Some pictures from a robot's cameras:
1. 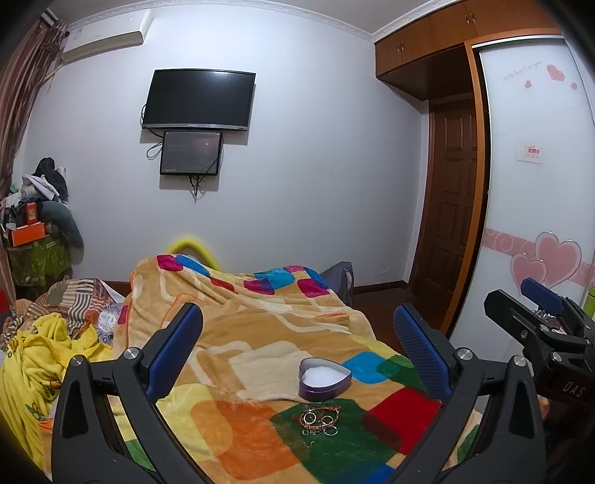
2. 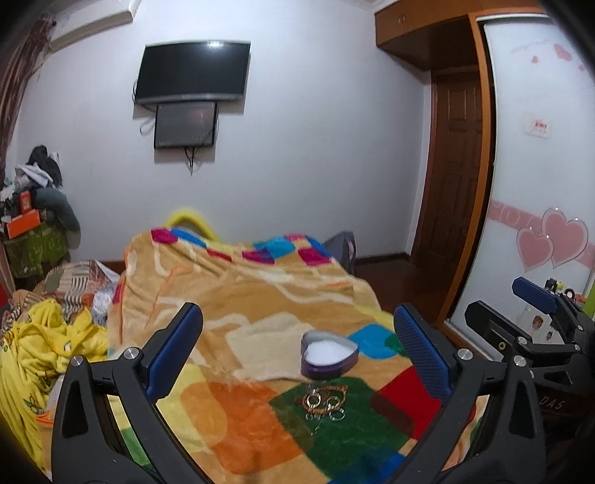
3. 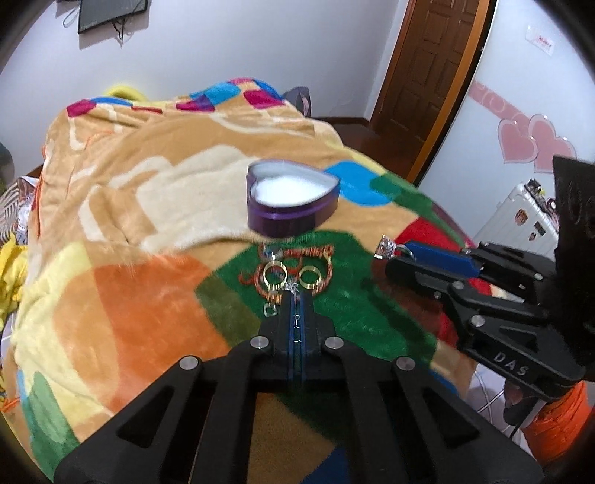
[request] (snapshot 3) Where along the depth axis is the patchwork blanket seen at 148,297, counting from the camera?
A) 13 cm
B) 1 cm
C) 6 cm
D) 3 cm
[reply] A
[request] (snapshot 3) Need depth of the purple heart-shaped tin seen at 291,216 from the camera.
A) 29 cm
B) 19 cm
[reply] B
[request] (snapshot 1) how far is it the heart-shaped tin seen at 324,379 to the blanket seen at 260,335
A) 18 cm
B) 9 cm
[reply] A
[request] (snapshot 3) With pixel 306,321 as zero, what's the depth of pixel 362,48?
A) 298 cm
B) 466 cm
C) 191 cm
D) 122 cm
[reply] D
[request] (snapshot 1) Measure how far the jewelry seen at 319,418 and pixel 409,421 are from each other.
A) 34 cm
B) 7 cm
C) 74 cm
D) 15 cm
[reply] D
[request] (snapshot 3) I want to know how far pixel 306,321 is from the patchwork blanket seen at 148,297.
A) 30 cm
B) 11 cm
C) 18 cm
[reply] B
